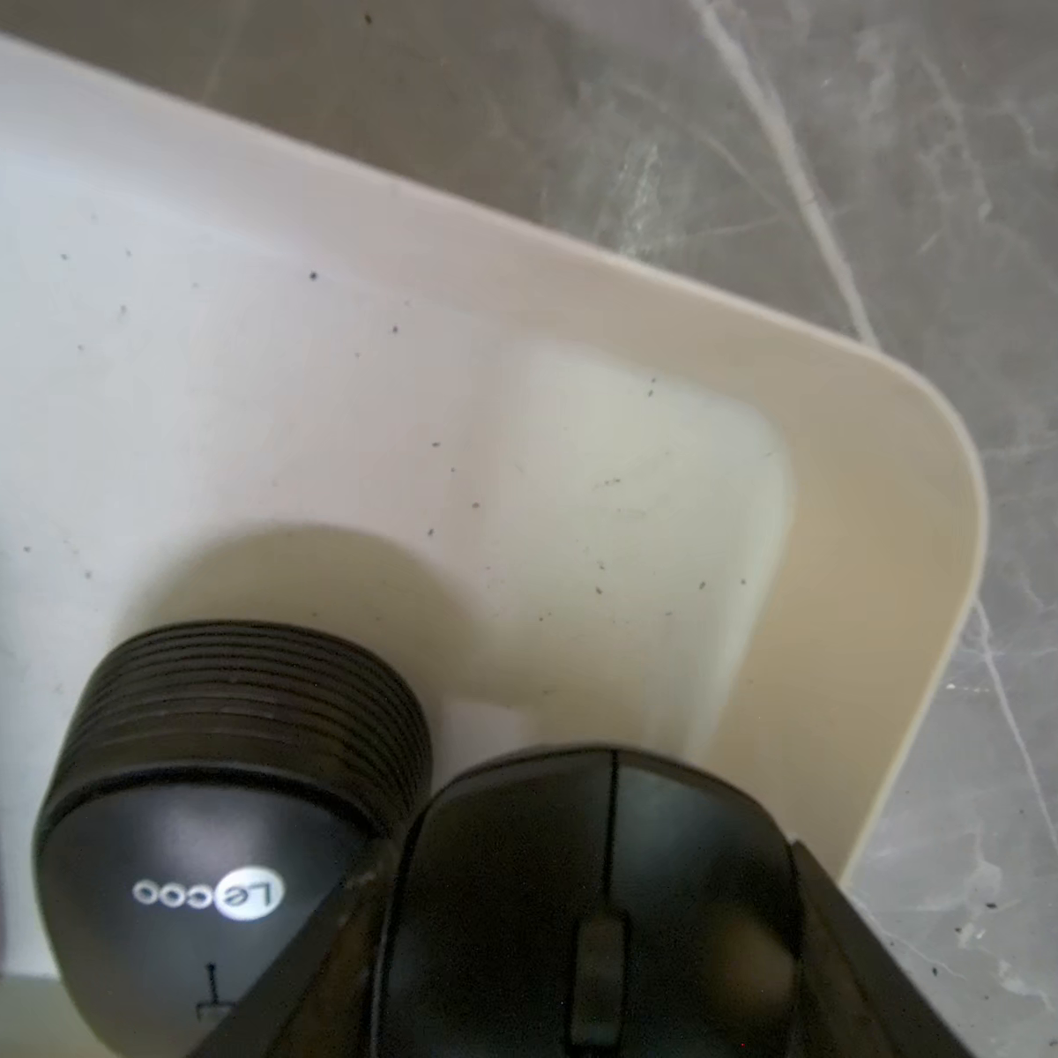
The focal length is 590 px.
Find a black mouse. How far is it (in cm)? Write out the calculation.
Position in the image: (553, 861)
Edge pixels: (391, 903), (800, 903)
Apparent size = 800 - 391 = 409 px
True size ~ 5.4 cm
Distance from the camera = focal length * true size / apparent size = 590 * 5.4 / 409 = 7.8 cm
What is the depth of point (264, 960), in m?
0.096
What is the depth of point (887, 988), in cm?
6.6
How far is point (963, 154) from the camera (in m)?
0.110
